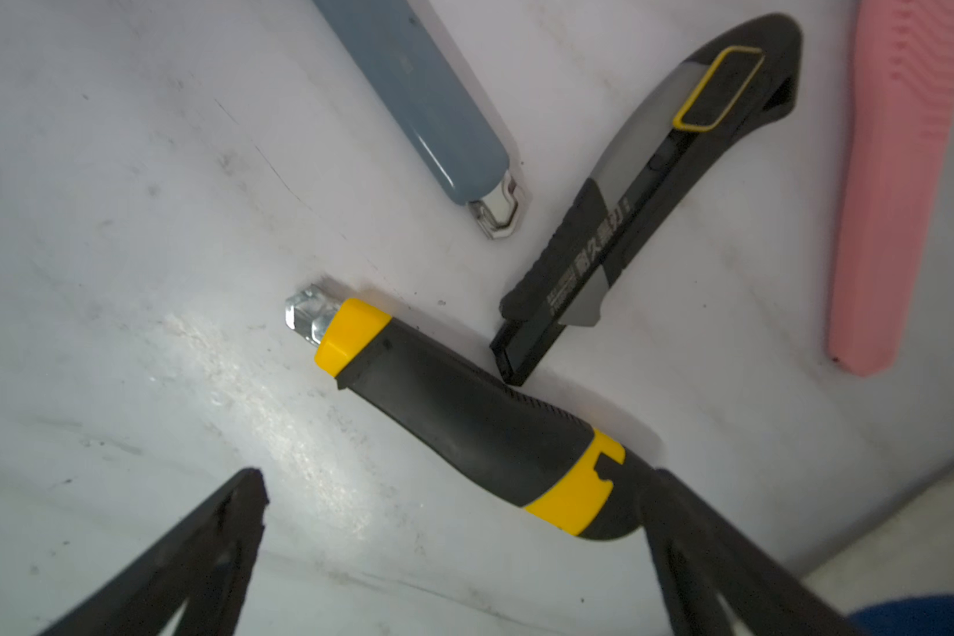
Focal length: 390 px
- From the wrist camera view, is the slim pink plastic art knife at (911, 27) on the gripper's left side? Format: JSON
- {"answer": false}
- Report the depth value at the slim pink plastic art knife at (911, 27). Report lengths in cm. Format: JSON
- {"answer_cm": 14.5}
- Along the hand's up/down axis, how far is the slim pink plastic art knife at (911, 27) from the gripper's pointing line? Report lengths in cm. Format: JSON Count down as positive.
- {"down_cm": -9.9}
